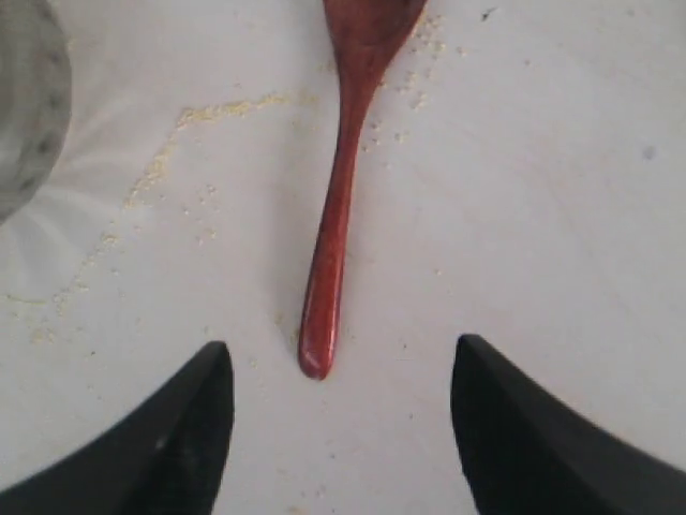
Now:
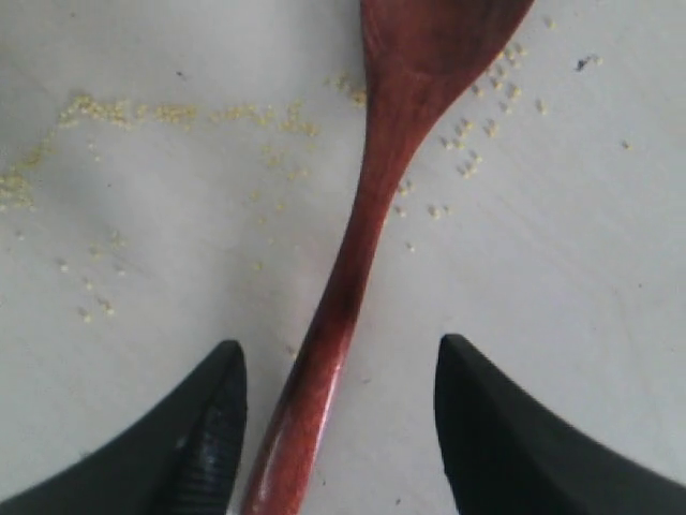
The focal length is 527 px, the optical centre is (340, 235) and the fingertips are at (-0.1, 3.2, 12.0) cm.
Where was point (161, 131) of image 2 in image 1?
[230, 120]
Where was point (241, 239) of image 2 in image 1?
[282, 180]
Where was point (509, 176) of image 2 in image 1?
[446, 102]
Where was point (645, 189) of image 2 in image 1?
[548, 90]
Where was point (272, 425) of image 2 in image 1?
[307, 288]
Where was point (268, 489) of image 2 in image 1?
[311, 334]
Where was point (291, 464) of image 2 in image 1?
[320, 314]
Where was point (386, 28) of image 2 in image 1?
[344, 24]
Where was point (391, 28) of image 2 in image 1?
[348, 24]
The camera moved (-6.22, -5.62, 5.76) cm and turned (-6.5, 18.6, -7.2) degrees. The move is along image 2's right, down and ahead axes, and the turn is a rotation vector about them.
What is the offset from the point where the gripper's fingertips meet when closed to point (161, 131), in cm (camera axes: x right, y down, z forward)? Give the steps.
Match in image 1: (230, 120)
Lens distortion: small
Corrected for the turn = (230, 120) rotated by (6.5, -18.6, 7.2) degrees = (46, 8)
Shift in y = 8 - 131 = -123 px
Pixels from centre = 8 - 235 = -227 px
Depth = (focal length × move down - pixels from centre × move ahead) / shift = (527 × (-5.62) - (-227) × 5.76) / (-123) = (-2961.74 - (-1307.52)) / (-123) = -1654.22 / (-123) = 13.4 cm
Right of the camera = (x - centre x) × depth / focal length = (161 - 340) × 13.4 / 527 = -4.6 cm
Down from the camera = (y - centre y) × depth / focal length = (131 - 235) × 13.4 / 527 = -2.6 cm
Offset = (right, down, depth) - fingertips = (-4.6, -2.6, 13.4) - (-0.1, 3.2, 12.0) = (-4.5, -5.8, 1.4) cm
Between the fingers? no
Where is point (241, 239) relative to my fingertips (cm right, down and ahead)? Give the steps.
Match in image 1: (282, 180)
Lens distortion: small
Corrected for the turn = (282, 180) rotated by (6.5, -18.6, 7.2) degrees = (105, 91)
Shift in y = 91 - 239 = -148 px
Pixels from centre = 91 - 235 = -144 px
Depth = (focal length × move down - pixels from centre × move ahead) / shift = (527 × (-5.62) - (-144) × 5.76) / (-148) = (-2961.74 - (-829.44)) / (-148) = -2132.3 / (-148) = 14.4 cm
Right of the camera = (x - centre x) × depth / focal length = (241 - 340) × 14.4 / 527 = -2.7 cm
Down from the camera = (y - centre y) × depth / focal length = (239 - 235) × 14.4 / 527 = 0.1 cm
Offset = (right, down, depth) - fingertips = (-2.7, 0.1, 14.4) - (-0.1, 3.2, 12.0) = (-2.6, -3.1, 2.4) cm
Between the fingers? no
